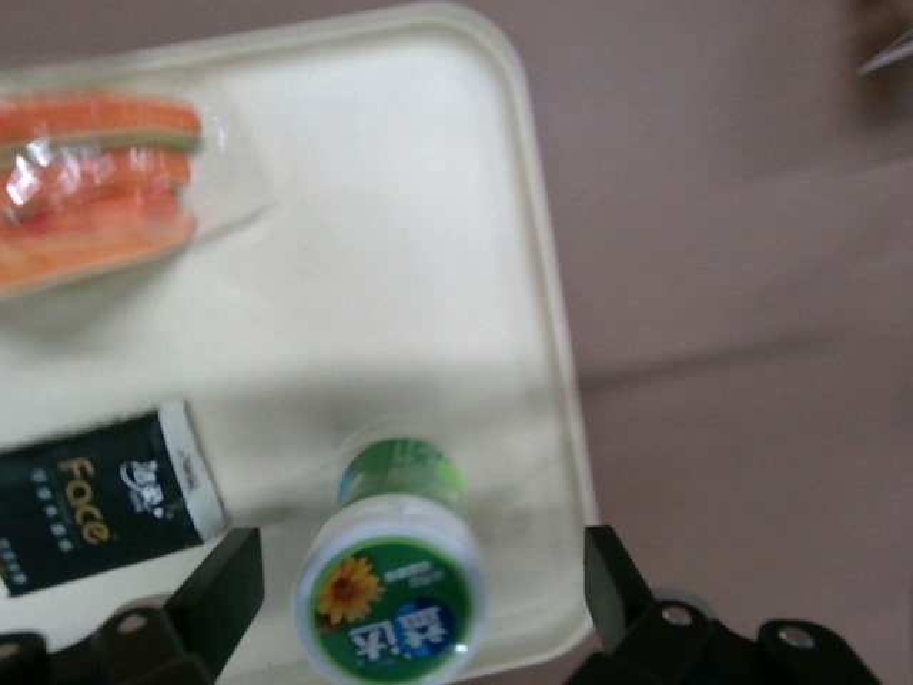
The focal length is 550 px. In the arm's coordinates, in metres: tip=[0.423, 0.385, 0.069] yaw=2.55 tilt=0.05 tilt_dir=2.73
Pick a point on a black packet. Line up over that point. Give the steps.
Black packet: at (99, 494)
Where the gripper would land: (428, 532)
Gap right in the image ≈ -0.120 m
Gap up in the image ≈ -0.004 m
Image right, in the arm's axes = (cos(yaw), sin(yaw)) = (cos(2.55), sin(2.55)) = (-0.830, 0.558)
Image up, in the arm's axes = (-sin(yaw), cos(yaw)) = (-0.558, -0.830)
Move = gap right * image right + gap up * image up = -0.120 * (-0.830, 0.558) + (-0.004) * (-0.558, -0.830) = (0.102, -0.064) m
New position = tip + move = (0.423, 0.385) + (0.102, -0.064) = (0.525, 0.321) m
Distance to move = sqrt(0.102^2 + (-0.064)^2) = 0.120 m
Lined up already (within 0.02 m)? 0.120 >= 0.02, so no
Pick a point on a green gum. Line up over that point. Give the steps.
Green gum: at (390, 588)
Where the gripper would land: (428, 532)
Gap right in the image ≈ -0.012 m
Gap up in the image ≈ -0.015 m
Image right, in the arm's axes = (cos(yaw), sin(yaw)) = (cos(2.55), sin(2.55)) = (-0.830, 0.558)
Image up, in the arm's axes = (-sin(yaw), cos(yaw)) = (-0.558, -0.830)
Move = gap right * image right + gap up * image up = -0.012 * (-0.830, 0.558) + (-0.015) * (-0.558, -0.830) = (0.018, 0.006) m
New position = tip + move = (0.423, 0.385) + (0.018, 0.006) = (0.441, 0.391) m
Distance to move = sqrt(0.018^2 + 0.006^2) = 0.019 m
Lined up already (within 0.02 m)? 0.019 < 0.02, so yes
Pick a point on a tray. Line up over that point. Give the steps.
Tray: at (412, 273)
Where the gripper would land: (428, 532)
Gap right in the image ≈ -0.006 m
Gap up in the image ≈ 0.073 m
Image right, in the arm's axes = (cos(yaw), sin(yaw)) = (cos(2.55), sin(2.55)) = (-0.830, 0.558)
Image up, in the arm's axes = (-sin(yaw), cos(yaw)) = (-0.558, -0.830)
Move = gap right * image right + gap up * image up = -0.006 * (-0.830, 0.558) + 0.073 * (-0.558, -0.830) = (-0.036, -0.064) m
New position = tip + move = (0.423, 0.385) + (-0.036, -0.064) = (0.387, 0.321) m
Distance to move = sqrt((-0.036)^2 + (-0.064)^2) = 0.073 m
Lined up already (within 0.02 m)? 0.073 >= 0.02, so no
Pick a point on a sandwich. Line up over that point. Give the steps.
Sandwich: at (99, 177)
Where the gripper would land: (428, 532)
Gap right in the image ≈ -0.099 m
Gap up in the image ≈ 0.104 m
Image right, in the arm's axes = (cos(yaw), sin(yaw)) = (cos(2.55), sin(2.55)) = (-0.830, 0.558)
Image up, in the arm's axes = (-sin(yaw), cos(yaw)) = (-0.558, -0.830)
Move = gap right * image right + gap up * image up = -0.099 * (-0.830, 0.558) + 0.104 * (-0.558, -0.830) = (0.024, -0.142) m
New position = tip + move = (0.423, 0.385) + (0.024, -0.142) = (0.447, 0.243) m
Distance to move = sqrt(0.024^2 + (-0.142)^2) = 0.144 m
Lined up already (within 0.02 m)? 0.144 >= 0.02, so no
